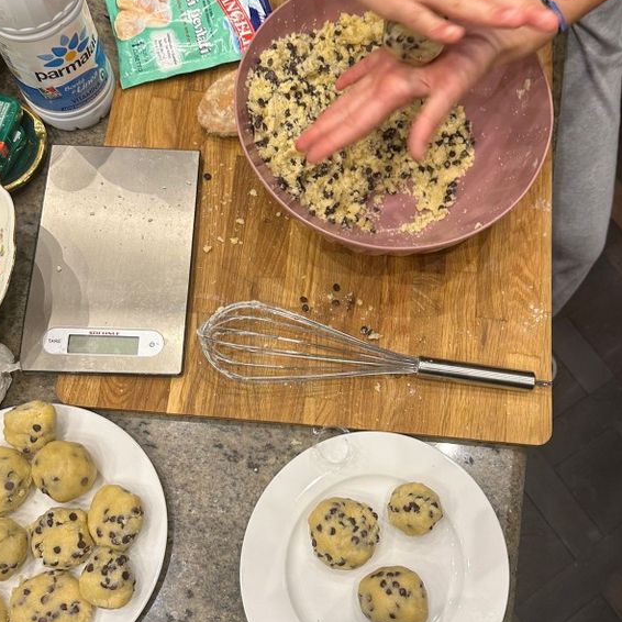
> Compare the real-world size of the metal whisk at (x=322, y=352) and the digital kitchen scale at (x=112, y=260). Which is larger?
The metal whisk.
> Measure the pink ceramic bowl at (x=485, y=106) for me, longest side. No need to be exact.
0.27m.
> Set the gripper width for the digital kitchen scale at (x=112, y=260): how wide is it? No need to be exact.
0.13m.
> How wide must the gripper open to fit around the chocolate chip cookie dough at (x=364, y=162)? No need to be exact.
0.17m.
> dist the pink ceramic bowl at (x=485, y=106) to the white plate at (x=328, y=597)? No need to be exact.
0.44m.
